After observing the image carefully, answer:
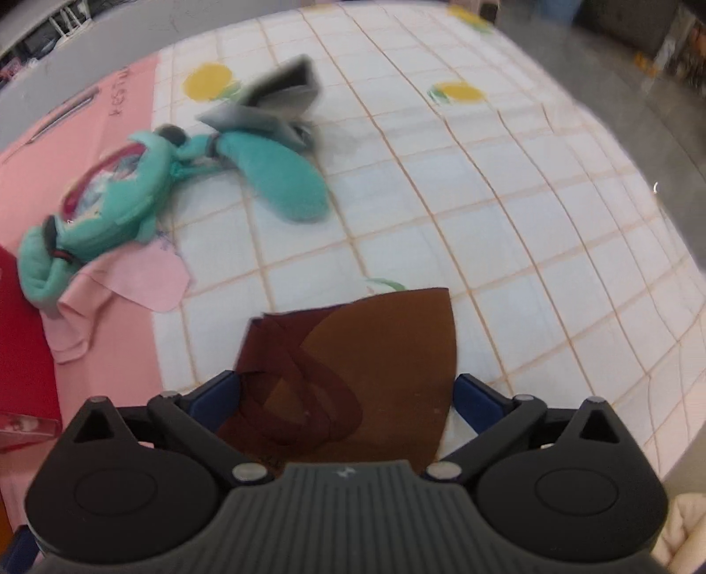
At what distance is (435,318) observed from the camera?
132mm

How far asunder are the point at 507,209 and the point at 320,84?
0.167m

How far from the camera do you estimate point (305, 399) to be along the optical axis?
0.119 metres

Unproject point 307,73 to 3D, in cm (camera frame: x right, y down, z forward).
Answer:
(-2.2, -11.9, 14.7)

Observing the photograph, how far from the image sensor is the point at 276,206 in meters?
0.169

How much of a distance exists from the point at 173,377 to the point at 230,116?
140mm

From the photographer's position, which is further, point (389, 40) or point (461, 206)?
point (389, 40)

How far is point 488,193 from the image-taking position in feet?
0.624

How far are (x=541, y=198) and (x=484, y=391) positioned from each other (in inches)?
6.18

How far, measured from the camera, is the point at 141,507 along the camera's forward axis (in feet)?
0.135

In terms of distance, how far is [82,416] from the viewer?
0.203 ft

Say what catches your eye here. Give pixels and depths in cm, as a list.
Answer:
- brown cloth (380, 362): 12.6 cm

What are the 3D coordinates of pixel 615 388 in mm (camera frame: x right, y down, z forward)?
(162, 56, 147)

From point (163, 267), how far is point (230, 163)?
0.247 feet

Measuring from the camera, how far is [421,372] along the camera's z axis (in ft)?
0.413

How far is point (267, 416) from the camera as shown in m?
0.116

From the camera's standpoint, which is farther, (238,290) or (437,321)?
(238,290)

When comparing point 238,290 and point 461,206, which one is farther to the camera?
point 461,206
